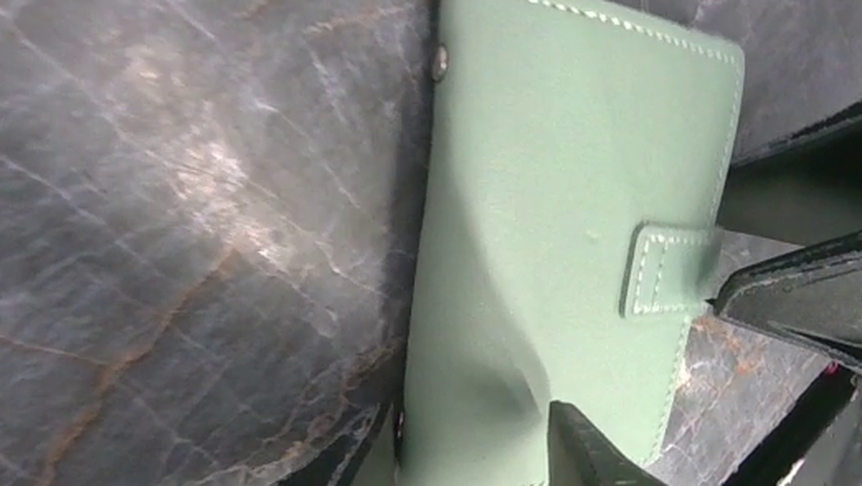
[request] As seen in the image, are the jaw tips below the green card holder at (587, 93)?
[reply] Yes
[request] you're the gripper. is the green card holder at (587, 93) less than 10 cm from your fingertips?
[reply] Yes
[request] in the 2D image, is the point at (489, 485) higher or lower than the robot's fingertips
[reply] Lower
